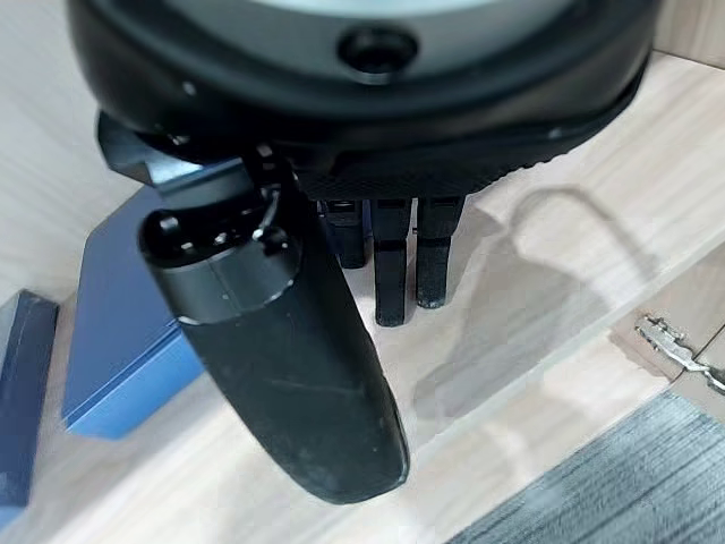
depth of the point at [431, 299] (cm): 15.4
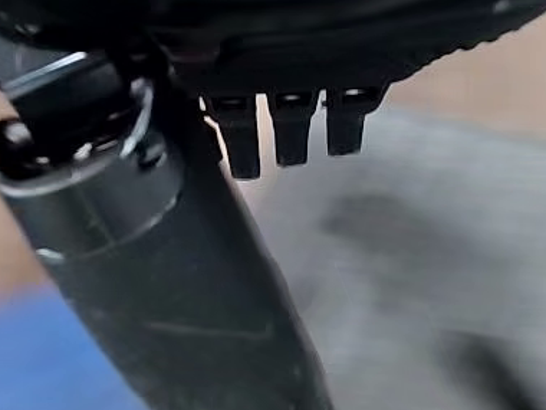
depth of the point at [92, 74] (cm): 5.9
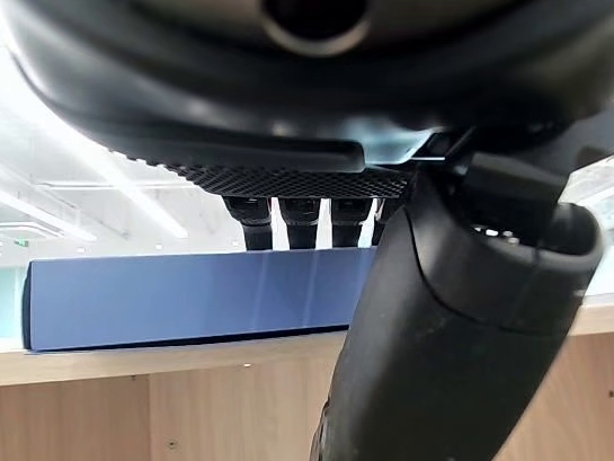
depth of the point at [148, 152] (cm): 6.1
